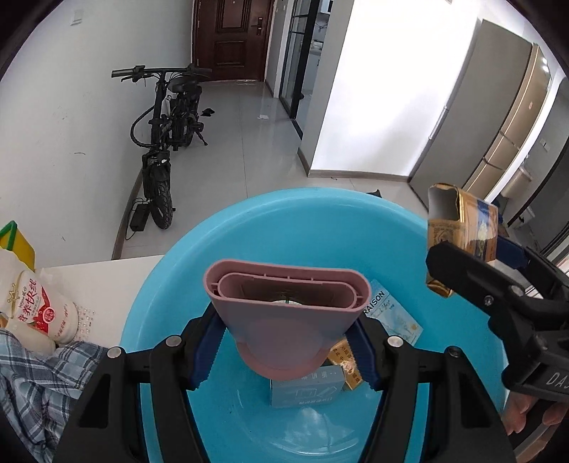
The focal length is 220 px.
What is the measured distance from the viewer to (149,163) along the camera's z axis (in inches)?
34.07

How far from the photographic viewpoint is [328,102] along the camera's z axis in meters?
1.07

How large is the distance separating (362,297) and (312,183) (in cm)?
149.5

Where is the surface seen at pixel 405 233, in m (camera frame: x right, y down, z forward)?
(0.119, -0.008, 0.191)

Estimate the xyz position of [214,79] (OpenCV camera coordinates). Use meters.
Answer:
(-1.133, -2.648, 2.729)

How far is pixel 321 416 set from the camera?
163 mm

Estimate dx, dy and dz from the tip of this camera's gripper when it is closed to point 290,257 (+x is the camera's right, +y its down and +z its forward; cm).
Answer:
(0.6, -2.0, 6.8)

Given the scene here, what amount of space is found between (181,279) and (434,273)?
143 mm

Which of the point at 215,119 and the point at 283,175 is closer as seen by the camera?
the point at 283,175

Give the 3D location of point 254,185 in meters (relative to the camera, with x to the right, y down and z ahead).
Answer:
(-0.195, -0.370, 1.414)

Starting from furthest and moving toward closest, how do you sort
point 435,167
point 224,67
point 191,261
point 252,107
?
point 224,67 → point 252,107 → point 435,167 → point 191,261

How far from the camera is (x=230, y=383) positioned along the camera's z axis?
16.9 centimetres

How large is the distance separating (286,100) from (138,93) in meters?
1.72

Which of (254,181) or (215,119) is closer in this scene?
(254,181)

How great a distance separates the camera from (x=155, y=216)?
106.3 centimetres

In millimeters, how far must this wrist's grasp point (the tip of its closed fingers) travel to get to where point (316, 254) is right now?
86

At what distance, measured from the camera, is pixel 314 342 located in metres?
0.09

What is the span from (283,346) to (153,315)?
0.08m

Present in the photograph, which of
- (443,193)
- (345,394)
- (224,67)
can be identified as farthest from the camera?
(224,67)

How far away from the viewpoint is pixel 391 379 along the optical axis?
0.06 m

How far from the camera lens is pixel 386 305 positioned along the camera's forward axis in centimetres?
20.7

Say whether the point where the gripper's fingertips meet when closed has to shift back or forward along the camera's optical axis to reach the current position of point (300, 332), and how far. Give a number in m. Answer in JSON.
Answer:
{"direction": "back", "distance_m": 0.049}

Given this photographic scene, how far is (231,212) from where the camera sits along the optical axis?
0.16 meters

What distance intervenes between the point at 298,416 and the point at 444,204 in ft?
0.70

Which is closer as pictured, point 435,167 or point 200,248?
point 200,248

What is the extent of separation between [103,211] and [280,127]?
173.9cm

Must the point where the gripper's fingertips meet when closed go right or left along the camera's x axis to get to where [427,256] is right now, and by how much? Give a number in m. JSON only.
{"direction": "right", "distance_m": 0.068}
